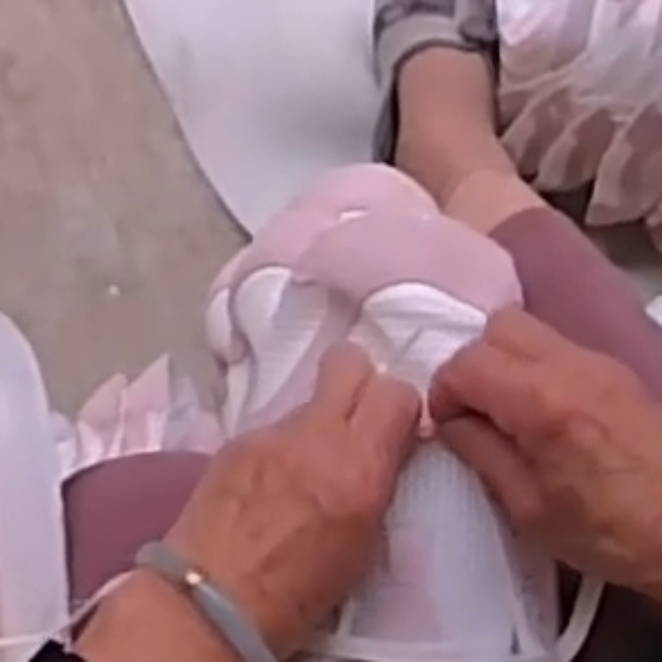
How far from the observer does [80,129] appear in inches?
40.72

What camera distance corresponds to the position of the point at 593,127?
86.9 centimetres

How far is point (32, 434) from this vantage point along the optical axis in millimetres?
585

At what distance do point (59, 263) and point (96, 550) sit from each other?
476 millimetres

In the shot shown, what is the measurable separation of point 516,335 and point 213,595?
0.482 ft

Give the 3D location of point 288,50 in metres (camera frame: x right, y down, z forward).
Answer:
(-0.031, -0.205, 1.035)

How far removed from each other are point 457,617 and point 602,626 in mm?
65

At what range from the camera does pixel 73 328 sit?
3.276 ft

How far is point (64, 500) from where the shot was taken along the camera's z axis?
569mm

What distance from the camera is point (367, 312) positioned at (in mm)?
539

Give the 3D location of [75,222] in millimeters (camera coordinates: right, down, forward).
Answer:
(-185, -77, 1010)

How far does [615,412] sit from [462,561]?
0.092 meters

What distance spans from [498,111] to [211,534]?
0.544 meters

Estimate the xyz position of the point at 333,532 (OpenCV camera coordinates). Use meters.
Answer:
(0.001, 0.070, 0.466)

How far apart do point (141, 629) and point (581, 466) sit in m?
0.160

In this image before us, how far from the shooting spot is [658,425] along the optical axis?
46.6 centimetres

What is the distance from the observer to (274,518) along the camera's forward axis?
1.539 feet

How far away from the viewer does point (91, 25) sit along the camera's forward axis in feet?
3.502
